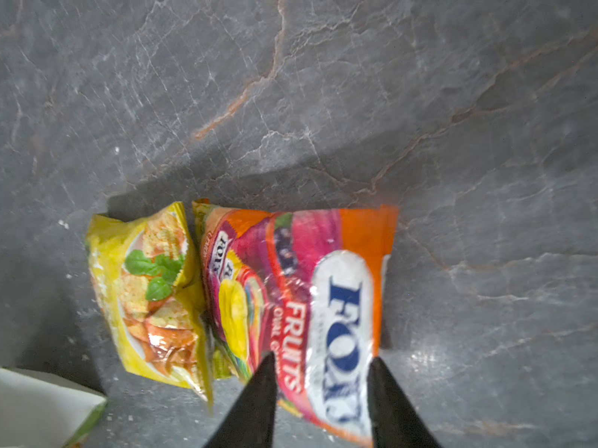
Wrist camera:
- Within the frame, could more equal-width items be lined up side by side to the left of the yellow packet near x=145, y=273 than to its right?
[a] no
[b] yes
- [a] no
- With y measured upward from the image's bottom edge, which of the yellow packet near x=145, y=273 or the green packet near x=58, y=406 comes first when sorting by y descending?
[a] the yellow packet
[b] the green packet
- [a] the yellow packet
- Suppose the planner flips the frame vertically. Which side, right or left, holds the green packet near x=58, y=406?
[a] left
[b] right
- [a] left
- If I tell someone to run a cable straight from the camera to one object, which needs less cable, the yellow packet near x=145, y=273 or the green packet near x=58, y=406?
[a] the yellow packet
[b] the green packet
- [a] the yellow packet
- Is a left pan the correct fix for the yellow packet near x=145, y=273 being off-centre?
[a] no
[b] yes
- [b] yes
